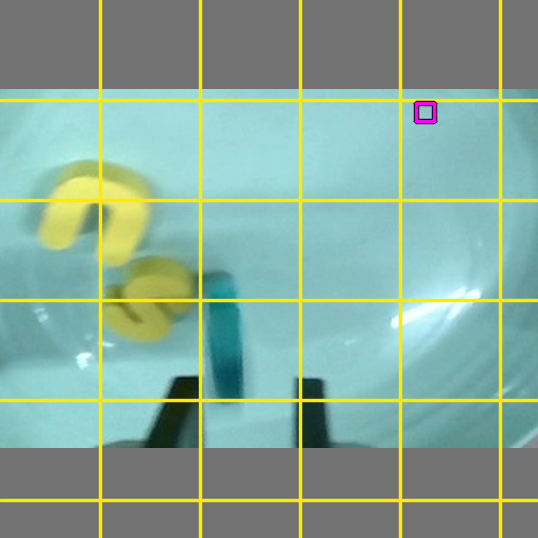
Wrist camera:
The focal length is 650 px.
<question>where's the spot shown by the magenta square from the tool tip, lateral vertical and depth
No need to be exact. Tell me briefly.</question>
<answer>Roughly 2 inches right, 3 inches up and 0 inches forward.</answer>
